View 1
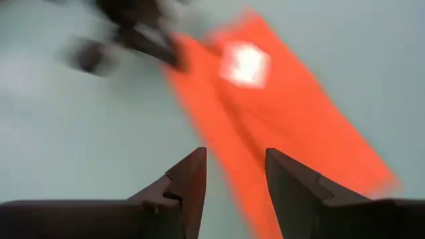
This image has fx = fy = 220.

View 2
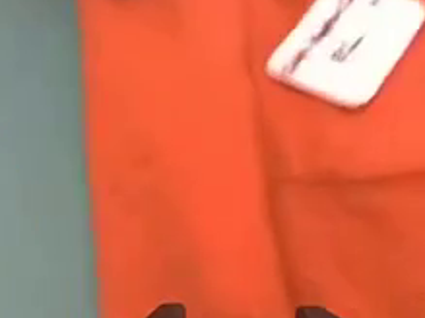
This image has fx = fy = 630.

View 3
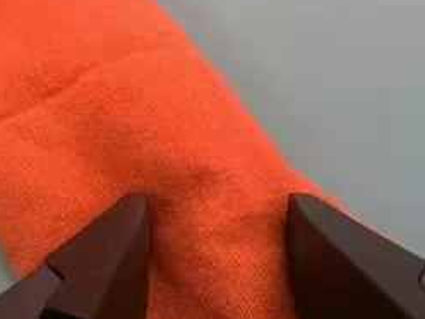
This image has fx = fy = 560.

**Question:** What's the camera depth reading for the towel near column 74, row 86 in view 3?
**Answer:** 13 cm

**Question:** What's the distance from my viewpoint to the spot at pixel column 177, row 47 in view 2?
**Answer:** 24 cm

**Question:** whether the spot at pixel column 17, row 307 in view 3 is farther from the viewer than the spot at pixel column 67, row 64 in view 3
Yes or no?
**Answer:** No

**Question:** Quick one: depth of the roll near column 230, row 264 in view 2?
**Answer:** 19 cm

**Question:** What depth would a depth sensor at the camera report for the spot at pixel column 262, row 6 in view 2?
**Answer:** 26 cm

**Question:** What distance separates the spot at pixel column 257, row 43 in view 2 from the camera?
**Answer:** 25 cm

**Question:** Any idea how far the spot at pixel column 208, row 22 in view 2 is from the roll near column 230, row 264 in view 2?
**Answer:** 10 cm

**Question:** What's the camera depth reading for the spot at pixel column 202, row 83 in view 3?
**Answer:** 13 cm

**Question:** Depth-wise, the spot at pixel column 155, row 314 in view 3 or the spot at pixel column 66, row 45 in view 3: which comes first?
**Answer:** The spot at pixel column 155, row 314 in view 3

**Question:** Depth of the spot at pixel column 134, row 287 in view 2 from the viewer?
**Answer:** 20 cm

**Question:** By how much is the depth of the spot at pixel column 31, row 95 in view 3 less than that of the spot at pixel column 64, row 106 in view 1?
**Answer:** 21 cm

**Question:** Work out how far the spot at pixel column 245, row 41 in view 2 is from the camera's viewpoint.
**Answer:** 24 cm

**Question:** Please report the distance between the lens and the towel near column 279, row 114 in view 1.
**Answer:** 25 cm

